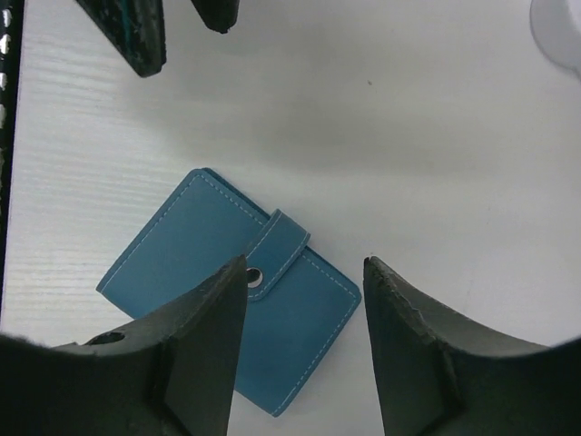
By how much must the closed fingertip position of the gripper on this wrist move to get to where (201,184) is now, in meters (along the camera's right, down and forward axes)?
(-0.047, -0.033, 0.036)

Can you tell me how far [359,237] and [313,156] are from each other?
0.163ft

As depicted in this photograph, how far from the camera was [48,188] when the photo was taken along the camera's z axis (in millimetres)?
191

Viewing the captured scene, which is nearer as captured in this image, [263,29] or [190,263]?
[190,263]

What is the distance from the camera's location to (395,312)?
92mm

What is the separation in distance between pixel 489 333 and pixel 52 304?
19.1 cm

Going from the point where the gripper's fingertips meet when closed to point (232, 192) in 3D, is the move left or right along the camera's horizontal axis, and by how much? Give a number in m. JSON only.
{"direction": "left", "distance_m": 0.032}

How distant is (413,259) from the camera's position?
21.4 centimetres

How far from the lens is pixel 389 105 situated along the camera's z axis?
8.43 inches

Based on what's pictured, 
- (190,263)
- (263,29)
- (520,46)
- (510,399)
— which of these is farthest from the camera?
(520,46)

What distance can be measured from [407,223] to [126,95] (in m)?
0.159

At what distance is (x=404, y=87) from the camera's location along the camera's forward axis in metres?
0.215

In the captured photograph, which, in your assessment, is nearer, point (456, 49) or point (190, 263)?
point (190, 263)

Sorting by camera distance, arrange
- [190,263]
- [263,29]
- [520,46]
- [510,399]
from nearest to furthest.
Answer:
[510,399]
[190,263]
[263,29]
[520,46]

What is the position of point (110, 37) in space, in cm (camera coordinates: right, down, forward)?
(-6.0, -6.0, 13.2)

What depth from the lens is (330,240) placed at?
0.208m

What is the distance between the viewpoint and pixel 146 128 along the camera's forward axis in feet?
0.646

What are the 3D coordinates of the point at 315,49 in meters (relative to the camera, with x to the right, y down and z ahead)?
(0.014, -0.090, 0.209)

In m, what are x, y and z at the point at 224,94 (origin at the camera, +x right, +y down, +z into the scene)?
(-0.033, -0.063, 0.202)

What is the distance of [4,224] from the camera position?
7.39 inches

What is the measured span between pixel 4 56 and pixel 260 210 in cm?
13.9

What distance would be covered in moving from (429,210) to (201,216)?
123 mm

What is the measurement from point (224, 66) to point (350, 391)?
0.183m

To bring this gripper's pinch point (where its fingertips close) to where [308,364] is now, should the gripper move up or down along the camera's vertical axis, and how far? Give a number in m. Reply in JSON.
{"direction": "down", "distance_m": 0.053}

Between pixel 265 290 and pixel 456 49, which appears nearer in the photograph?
pixel 265 290

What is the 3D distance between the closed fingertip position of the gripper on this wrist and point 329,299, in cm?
4.9

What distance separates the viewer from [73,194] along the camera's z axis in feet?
0.630
